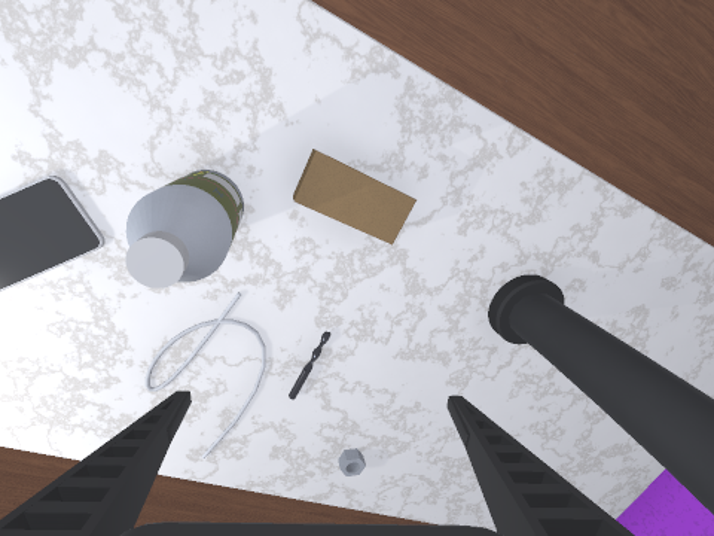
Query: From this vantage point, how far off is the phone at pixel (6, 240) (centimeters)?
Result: 29.3 centimetres
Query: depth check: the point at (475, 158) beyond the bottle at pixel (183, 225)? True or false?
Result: true
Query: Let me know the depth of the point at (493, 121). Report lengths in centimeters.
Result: 36.3 centimetres
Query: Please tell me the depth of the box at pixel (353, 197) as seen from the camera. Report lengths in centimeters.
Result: 32.6 centimetres
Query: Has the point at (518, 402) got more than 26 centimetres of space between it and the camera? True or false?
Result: true
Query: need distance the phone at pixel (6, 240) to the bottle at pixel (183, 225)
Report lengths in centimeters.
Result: 23.8 centimetres
